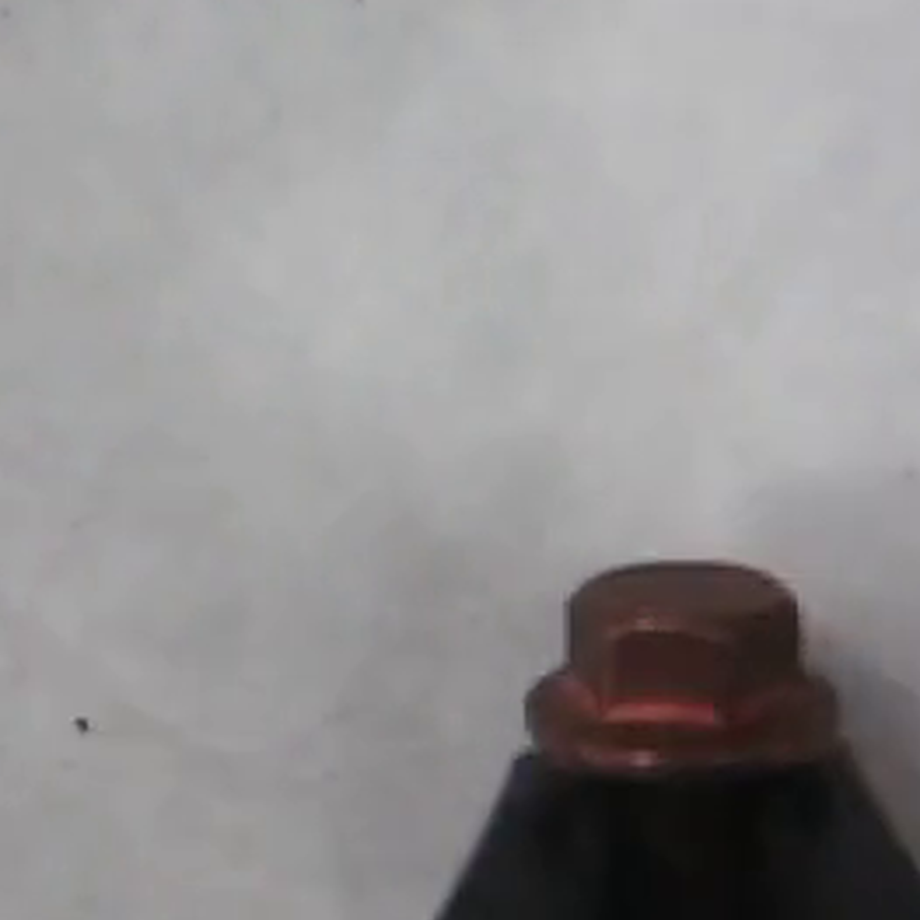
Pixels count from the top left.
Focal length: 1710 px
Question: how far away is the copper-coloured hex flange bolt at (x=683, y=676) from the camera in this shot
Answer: The copper-coloured hex flange bolt at (x=683, y=676) appears at a camera distance of 10 cm.

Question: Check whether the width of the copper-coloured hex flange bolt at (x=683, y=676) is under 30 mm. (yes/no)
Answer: Yes

